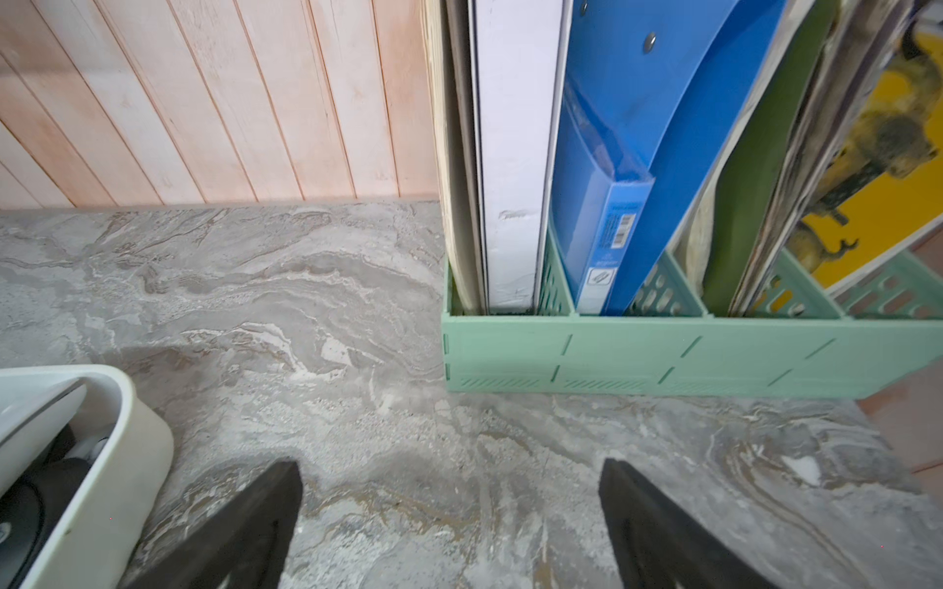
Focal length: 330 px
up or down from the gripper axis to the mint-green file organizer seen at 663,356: down
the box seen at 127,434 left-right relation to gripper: left
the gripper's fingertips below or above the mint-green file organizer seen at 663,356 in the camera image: below
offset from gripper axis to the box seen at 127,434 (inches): left by 7.7 / down by 2.9
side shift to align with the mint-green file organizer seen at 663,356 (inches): right by 5.6
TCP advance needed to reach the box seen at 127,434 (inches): 3.0
